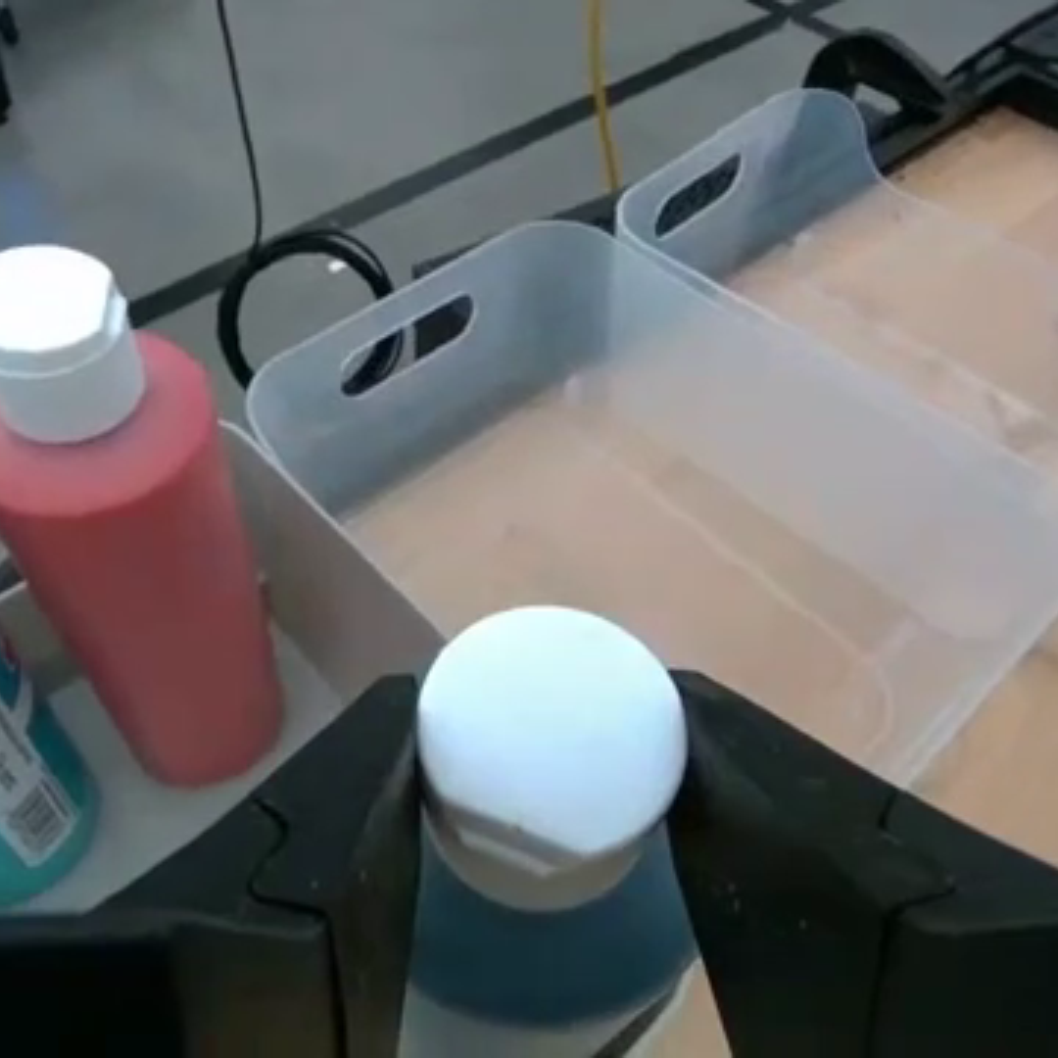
Q: Compared with 2 cm, is the red bottle narrower?
A: Yes
B: No
A: B
Q: Toward which side of the image, left or right, must the red bottle move to be horizontally centred?
A: right
B: left
A: A
